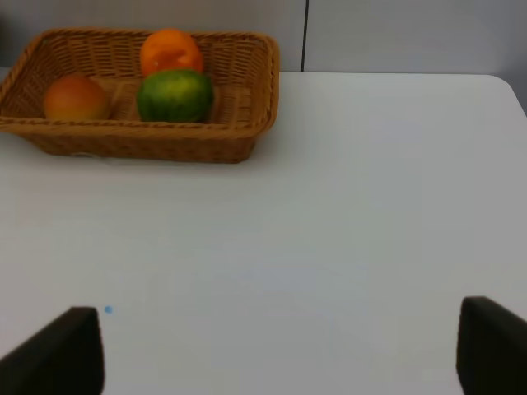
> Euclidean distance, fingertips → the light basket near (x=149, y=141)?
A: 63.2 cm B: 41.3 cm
B
